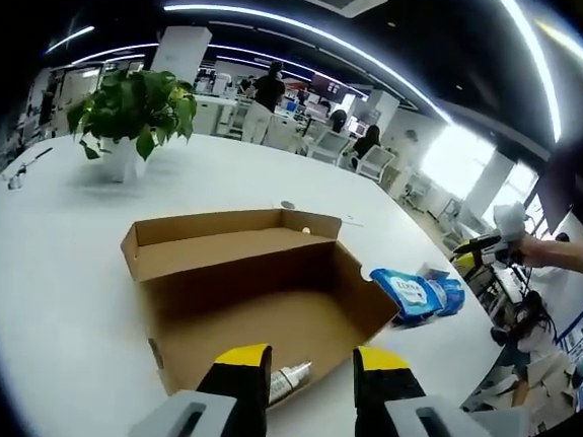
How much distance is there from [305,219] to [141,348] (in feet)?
1.128

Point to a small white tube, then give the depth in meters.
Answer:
[286, 381], 0.179 meters

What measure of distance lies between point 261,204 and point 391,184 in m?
3.343

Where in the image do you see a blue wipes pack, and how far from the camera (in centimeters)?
(410, 294), 36.0 centimeters

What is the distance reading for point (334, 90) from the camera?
271.1cm

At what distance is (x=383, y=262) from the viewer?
1.674ft

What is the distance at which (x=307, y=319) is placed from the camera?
29.4 centimetres

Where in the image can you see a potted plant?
[131,112]

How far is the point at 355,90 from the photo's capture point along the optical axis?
16.986 feet

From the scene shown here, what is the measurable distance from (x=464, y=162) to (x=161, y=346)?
204.95 inches

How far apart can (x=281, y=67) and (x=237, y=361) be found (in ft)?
9.501

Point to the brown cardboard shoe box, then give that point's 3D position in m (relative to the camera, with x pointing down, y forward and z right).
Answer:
[252,289], at (0.099, 0.288, -0.056)

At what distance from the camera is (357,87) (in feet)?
16.776

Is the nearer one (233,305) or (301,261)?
(233,305)

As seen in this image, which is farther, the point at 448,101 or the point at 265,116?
the point at 448,101

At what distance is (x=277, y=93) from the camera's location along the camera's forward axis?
7.683 ft

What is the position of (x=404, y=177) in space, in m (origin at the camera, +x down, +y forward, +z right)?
(-0.786, 3.421, 1.985)

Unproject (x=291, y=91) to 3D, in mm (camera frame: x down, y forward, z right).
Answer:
(-3508, 5152, -84)

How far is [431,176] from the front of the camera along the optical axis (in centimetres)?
403.2

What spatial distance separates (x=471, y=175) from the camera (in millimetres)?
3234
